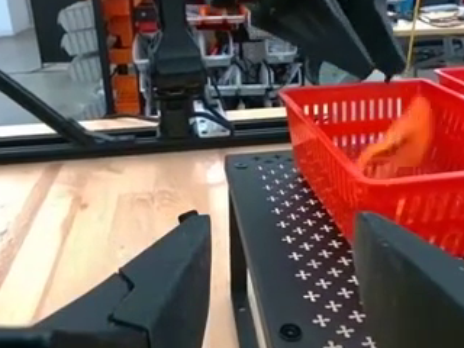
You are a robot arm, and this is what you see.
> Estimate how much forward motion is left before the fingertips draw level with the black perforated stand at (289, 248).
around 12.3 cm
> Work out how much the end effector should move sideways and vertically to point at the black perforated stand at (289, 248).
1.8 cm right / 8.2 cm down
